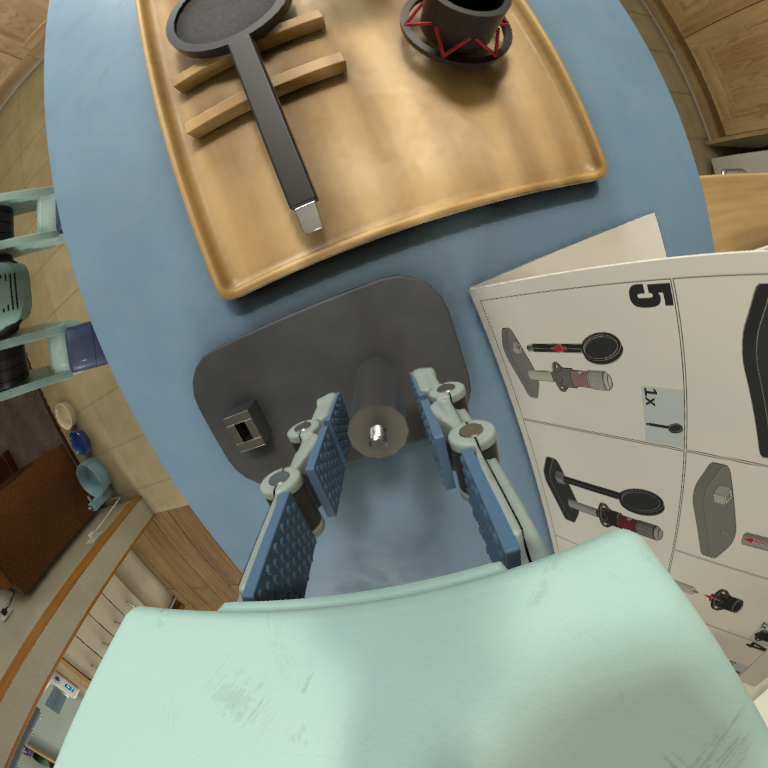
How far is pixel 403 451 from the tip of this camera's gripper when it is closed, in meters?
0.116

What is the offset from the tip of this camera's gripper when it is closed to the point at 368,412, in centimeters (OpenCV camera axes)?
(-0.5, -0.4, -1.6)

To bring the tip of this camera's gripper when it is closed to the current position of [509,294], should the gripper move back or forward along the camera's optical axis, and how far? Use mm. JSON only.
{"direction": "forward", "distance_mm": 33}

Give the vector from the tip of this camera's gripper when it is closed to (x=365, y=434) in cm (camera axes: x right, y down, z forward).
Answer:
(-0.7, 0.6, -1.3)

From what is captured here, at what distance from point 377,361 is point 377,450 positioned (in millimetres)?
83

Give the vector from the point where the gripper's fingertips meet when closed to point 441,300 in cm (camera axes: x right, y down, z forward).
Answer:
(3.9, -7.2, 5.1)

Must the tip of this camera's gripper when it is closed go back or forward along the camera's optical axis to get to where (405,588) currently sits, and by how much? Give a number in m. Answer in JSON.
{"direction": "back", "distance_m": 0.120}

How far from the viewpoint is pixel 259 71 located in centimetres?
14.9

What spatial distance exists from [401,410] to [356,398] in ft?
0.086

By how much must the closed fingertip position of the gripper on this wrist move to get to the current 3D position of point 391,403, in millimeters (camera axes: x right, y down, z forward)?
(5, -8, -13)

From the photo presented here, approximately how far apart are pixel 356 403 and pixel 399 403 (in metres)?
0.021

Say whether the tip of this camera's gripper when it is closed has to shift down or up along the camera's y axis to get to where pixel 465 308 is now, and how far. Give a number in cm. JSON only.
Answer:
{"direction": "up", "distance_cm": 7.1}

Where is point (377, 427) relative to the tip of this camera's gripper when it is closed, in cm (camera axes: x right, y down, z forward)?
(-0.1, 0.2, -1.7)

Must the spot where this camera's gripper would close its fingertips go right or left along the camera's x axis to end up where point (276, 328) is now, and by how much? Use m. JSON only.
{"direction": "left", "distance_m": 0.071}

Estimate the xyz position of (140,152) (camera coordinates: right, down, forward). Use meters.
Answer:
(-0.197, -0.187, 0.187)

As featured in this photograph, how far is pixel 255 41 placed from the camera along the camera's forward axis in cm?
14.7

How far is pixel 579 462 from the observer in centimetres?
22.7

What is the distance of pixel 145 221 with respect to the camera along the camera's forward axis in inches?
8.19

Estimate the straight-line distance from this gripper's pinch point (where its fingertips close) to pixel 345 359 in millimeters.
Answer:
75

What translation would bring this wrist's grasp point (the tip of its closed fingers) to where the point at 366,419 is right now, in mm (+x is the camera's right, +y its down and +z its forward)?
(-6, -1, -15)
